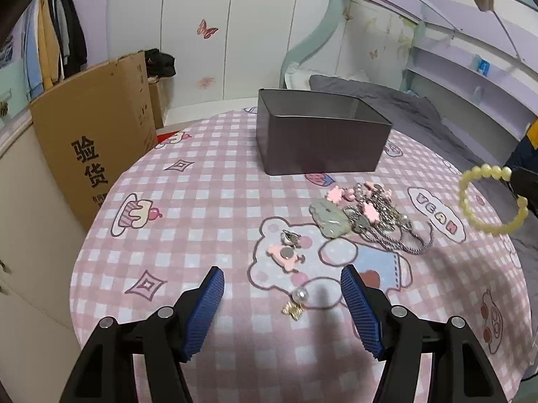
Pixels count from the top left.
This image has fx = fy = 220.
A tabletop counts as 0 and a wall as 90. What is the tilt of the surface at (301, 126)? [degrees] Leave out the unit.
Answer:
90
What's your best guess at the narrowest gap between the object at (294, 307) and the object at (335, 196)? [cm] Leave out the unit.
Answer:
9
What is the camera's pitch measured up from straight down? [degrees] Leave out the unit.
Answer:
46
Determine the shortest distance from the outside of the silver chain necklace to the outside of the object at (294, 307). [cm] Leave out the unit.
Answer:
8
